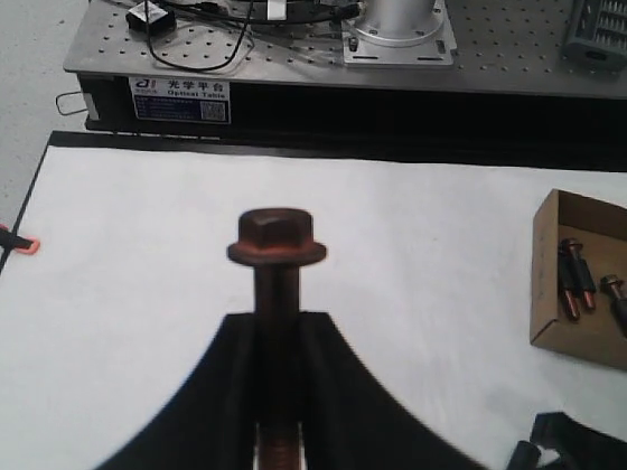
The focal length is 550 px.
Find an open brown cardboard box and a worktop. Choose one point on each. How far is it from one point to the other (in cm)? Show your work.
Open brown cardboard box: pixel (548, 282), depth ≈ 48.7 cm
Worktop: pixel (158, 294), depth ≈ 52.0 cm
Offset across the image ≈ 34.8 cm
Depth offset = 52.0 − 48.7 = 3.3 cm
Straight-line distance = √(offset across the image² + depth offset²) = √(34.8² + 3.3²) = 35.0 cm
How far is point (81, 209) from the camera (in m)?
0.576
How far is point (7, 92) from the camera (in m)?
1.789
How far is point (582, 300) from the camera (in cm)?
51.5
